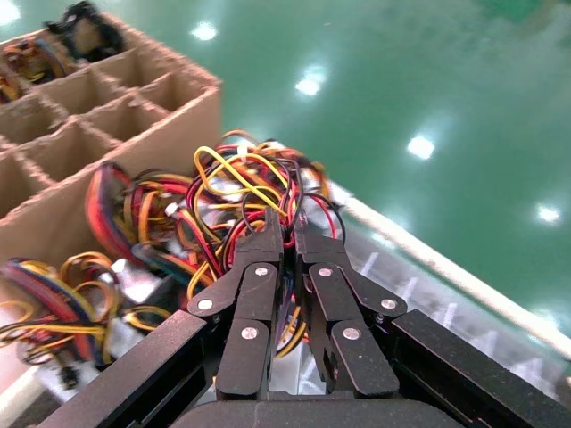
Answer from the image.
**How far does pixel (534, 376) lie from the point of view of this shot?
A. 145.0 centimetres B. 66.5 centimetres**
B

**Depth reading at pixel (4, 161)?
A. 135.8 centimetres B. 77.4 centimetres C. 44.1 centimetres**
C

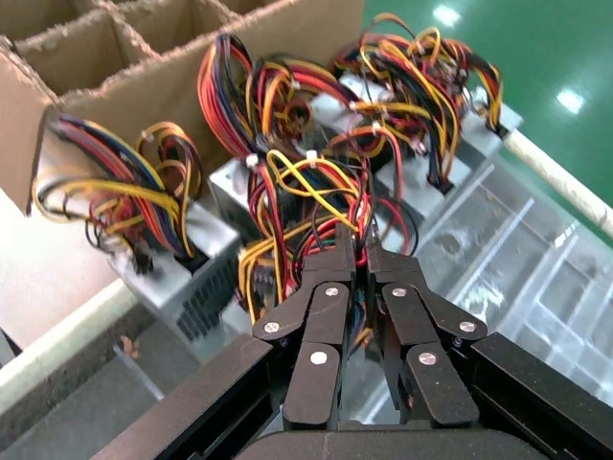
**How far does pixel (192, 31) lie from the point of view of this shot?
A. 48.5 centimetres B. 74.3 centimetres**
A

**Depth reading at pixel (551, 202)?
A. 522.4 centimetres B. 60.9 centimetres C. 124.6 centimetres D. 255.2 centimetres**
B

